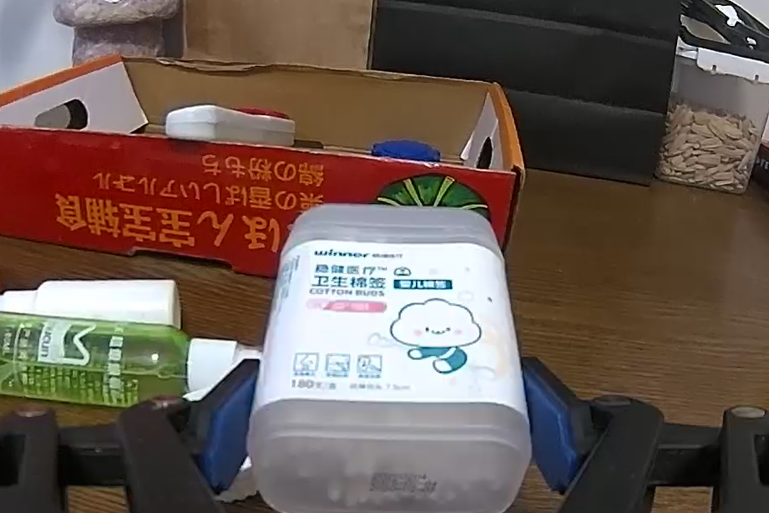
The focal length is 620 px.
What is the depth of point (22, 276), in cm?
28.5
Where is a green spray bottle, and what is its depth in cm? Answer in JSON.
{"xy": [78, 354], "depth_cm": 19.4}
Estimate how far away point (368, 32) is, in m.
0.545
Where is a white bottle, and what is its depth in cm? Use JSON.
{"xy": [104, 302], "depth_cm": 22.8}
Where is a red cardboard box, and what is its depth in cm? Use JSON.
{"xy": [189, 200], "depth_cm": 29.5}
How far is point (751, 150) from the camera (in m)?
0.499
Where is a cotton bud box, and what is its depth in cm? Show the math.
Location: (389, 354)
Endpoints: (261, 360), (520, 366)
Apparent size = √((520 − 261)² + (366 − 360)²) = 259 px
Physical size ≈ 5.4 cm
Distance from the camera = focal length × physical size / apparent size = 620 × 5.4 / 259 = 12.9 cm
